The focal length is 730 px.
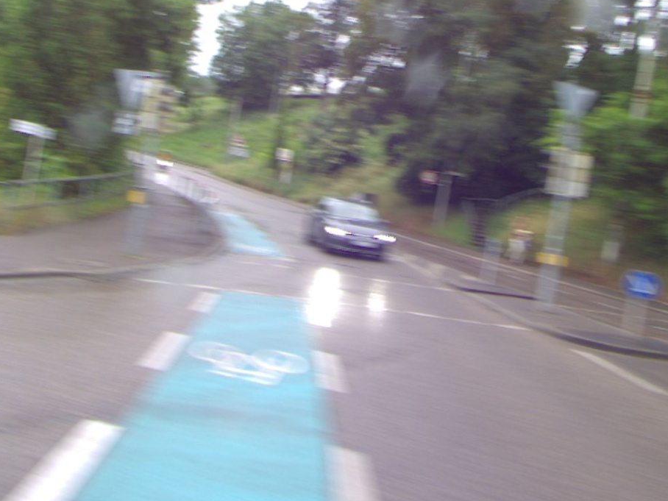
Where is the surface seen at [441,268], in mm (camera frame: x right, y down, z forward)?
(2962, 478, 20010)

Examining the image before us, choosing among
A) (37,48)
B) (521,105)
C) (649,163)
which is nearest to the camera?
(37,48)

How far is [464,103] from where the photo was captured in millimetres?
34821

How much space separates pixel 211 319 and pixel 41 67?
1162 centimetres

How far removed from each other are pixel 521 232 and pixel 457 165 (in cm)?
873

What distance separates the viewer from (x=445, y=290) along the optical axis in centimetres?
1558

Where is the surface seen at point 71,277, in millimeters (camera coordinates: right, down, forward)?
(-3769, 375, 10499)

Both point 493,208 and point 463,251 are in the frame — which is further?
point 493,208

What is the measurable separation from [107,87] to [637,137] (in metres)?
17.5

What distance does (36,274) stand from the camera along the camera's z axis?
9987 millimetres

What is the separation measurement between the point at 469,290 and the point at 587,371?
7123 millimetres

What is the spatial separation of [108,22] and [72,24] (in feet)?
2.92

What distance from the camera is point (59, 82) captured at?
17697 mm

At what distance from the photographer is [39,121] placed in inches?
643

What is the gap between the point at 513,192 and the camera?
38221mm

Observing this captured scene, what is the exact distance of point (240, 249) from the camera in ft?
56.5

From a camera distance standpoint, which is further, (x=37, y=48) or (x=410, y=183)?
(x=410, y=183)

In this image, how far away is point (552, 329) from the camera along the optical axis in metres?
11.4

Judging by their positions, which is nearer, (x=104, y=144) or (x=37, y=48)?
(x=37, y=48)

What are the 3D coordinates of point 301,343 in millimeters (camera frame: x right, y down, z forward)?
(-352, 980, 8075)

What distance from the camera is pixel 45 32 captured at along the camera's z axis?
17.4 metres

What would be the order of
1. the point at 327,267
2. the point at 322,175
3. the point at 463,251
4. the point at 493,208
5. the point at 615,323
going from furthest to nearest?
the point at 322,175, the point at 493,208, the point at 463,251, the point at 327,267, the point at 615,323

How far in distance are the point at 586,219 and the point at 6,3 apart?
2167cm
